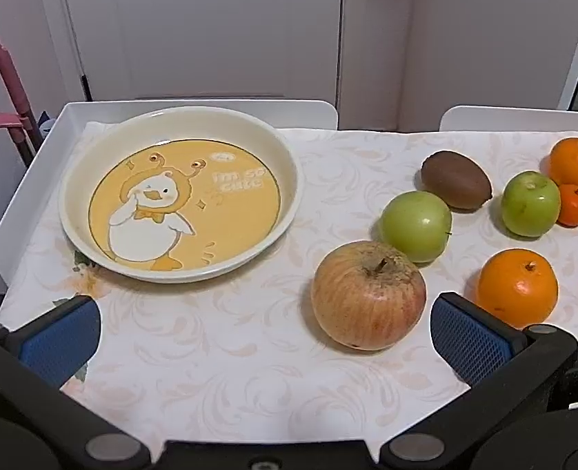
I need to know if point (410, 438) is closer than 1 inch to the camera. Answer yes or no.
No.

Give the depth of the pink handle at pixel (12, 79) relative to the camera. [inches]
21.7 inches.

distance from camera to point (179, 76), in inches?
56.4 inches.

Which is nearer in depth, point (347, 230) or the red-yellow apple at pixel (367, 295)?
The red-yellow apple at pixel (367, 295).

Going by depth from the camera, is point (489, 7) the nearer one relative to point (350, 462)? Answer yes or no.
No.

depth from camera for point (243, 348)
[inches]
13.7 inches.

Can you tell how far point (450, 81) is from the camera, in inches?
39.3 inches.

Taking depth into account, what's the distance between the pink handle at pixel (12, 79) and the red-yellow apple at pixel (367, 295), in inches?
20.2 inches.

